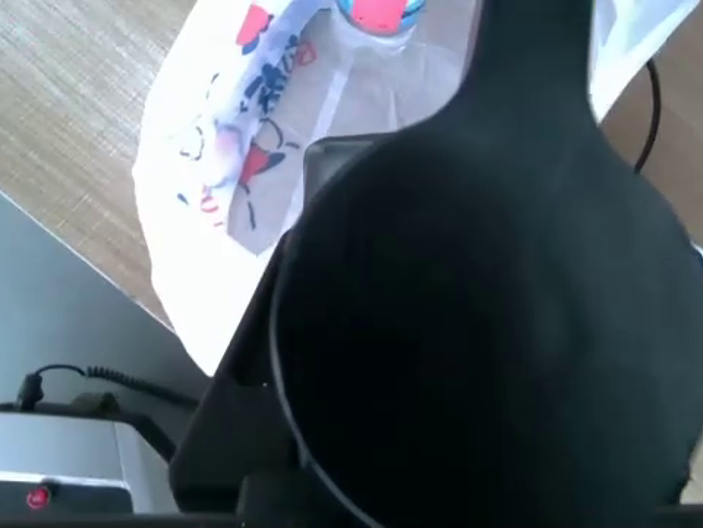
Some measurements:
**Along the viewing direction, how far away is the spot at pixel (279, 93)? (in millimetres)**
330 millimetres, roughly.

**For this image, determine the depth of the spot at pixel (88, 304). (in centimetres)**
It's roughly 94.9 centimetres from the lens.

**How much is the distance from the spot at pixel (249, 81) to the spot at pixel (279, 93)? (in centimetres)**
2.7 centimetres or so.

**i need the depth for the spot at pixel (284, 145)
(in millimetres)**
It's roughly 326 millimetres from the lens.

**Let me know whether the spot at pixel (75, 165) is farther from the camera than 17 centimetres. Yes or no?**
yes

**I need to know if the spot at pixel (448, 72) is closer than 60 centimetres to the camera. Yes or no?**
yes

